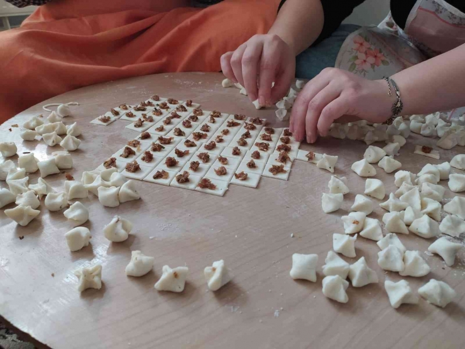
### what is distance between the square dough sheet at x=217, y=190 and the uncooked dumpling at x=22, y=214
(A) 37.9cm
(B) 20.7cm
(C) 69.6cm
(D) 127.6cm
(B)

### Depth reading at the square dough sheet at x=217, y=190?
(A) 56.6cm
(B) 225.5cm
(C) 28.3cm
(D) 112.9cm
(A)

